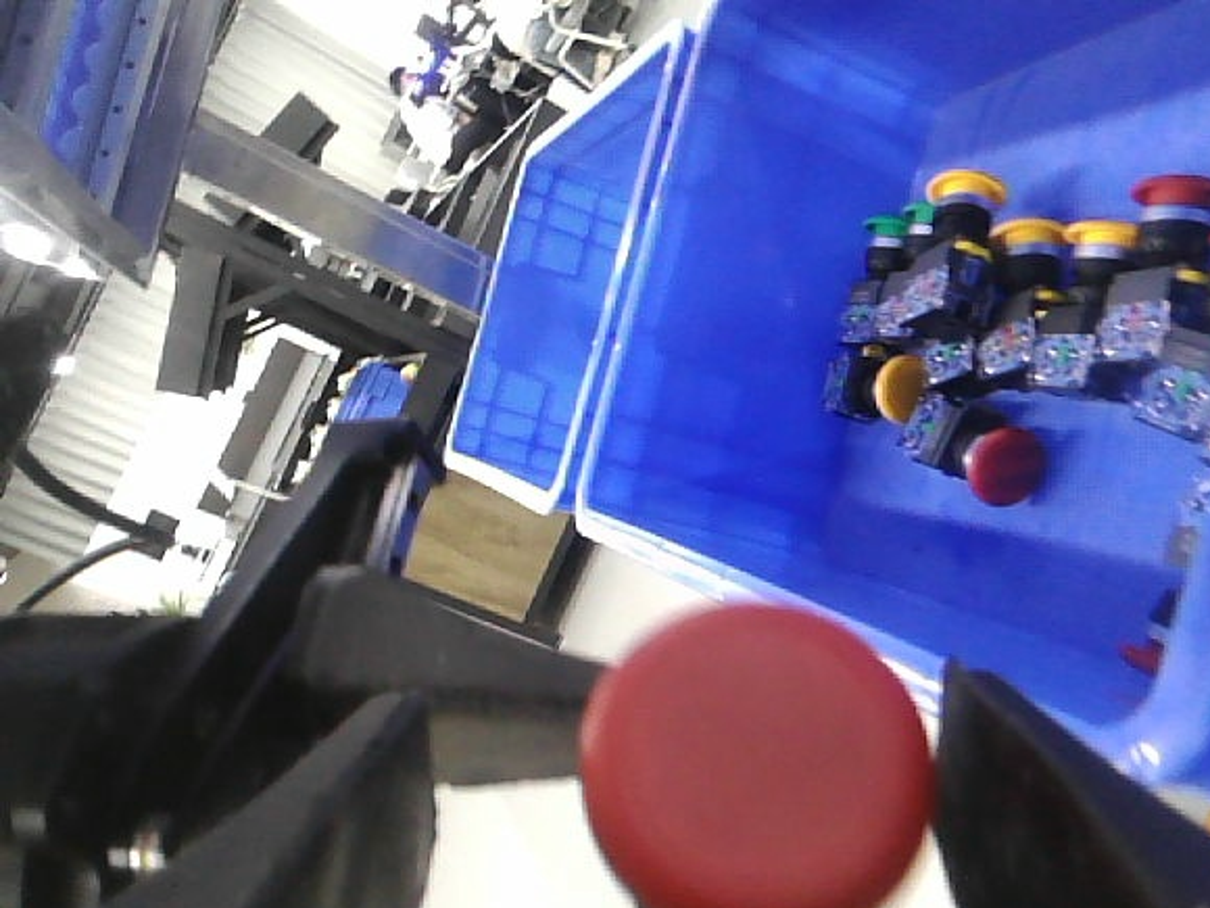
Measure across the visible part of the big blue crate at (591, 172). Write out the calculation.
True span ≈ 33.3 cm
Edges: (505, 493), (614, 75)
Span in the image = √((614 - 505)² + (493 - 75)²) = 432 px
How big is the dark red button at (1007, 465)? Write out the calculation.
True span ≈ 4.0 cm
Edges: (967, 479), (1046, 453)
Span in the image = √((1046 - 967)² + (479 - 453)²) = 83 px
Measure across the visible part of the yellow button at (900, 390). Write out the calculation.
True span ≈ 3.7 cm
Edges: (900, 355), (900, 422)
Span in the image = 422 - 355 = 67 px
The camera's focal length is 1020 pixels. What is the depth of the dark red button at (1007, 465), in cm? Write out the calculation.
Depth = focal length · true span / span in the image = 1020 · 4.0 / 83 = 49.2 cm
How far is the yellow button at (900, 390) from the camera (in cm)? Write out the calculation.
Depth = focal length · true span / span in the image = 1020 · 3.7 / 67 = 56.3 cm
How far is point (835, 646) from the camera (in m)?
0.112
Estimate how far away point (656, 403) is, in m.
0.597
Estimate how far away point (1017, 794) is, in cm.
9.3
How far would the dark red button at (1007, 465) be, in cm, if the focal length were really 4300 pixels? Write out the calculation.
Depth = focal length · true span / span in the image = 4300 · 4.0 / 83 = 207.2 cm
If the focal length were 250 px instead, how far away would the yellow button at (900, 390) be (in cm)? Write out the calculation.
Depth = focal length · true span / span in the image = 250 · 3.7 / 67 = 13.8 cm
